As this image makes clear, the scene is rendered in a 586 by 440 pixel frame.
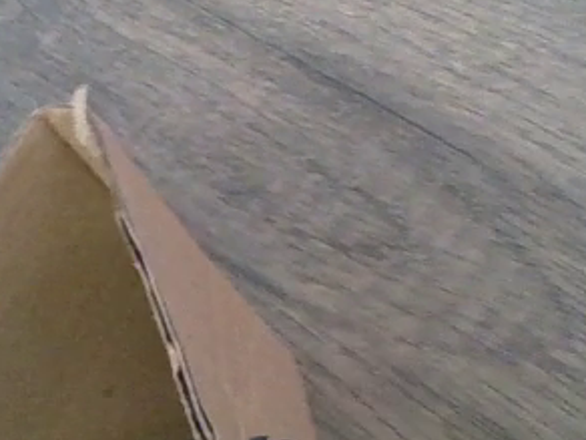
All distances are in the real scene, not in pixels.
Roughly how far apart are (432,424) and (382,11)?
0.097m

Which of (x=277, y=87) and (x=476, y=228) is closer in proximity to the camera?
(x=476, y=228)

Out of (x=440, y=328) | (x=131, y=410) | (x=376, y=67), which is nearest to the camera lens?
(x=131, y=410)

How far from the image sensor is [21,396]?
0.111 m

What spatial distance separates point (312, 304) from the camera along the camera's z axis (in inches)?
6.52

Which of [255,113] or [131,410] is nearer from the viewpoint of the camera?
[131,410]

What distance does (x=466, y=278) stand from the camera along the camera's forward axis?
0.161 metres

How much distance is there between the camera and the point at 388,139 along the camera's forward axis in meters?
0.176

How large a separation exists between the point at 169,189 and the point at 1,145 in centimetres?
5.2

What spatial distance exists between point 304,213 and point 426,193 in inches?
1.05

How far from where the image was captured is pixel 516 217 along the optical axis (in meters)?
0.163

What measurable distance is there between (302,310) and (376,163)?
0.120 feet

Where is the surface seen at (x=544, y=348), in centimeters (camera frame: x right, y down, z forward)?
(4.7, 2.4, 15.2)

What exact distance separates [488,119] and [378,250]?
3.7 cm

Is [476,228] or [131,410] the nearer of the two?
[131,410]

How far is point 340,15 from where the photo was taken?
7.55 inches

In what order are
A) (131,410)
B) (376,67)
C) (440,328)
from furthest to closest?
(376,67) > (440,328) > (131,410)

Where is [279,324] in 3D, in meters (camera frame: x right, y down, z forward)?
(-0.003, 0.022, 0.165)

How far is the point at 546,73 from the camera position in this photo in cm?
17.3

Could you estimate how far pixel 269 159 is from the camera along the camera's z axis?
0.181 meters

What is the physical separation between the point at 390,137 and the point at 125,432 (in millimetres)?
87

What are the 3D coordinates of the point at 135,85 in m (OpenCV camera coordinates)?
(-0.041, -0.035, 0.198)

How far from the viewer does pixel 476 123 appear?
0.566 feet
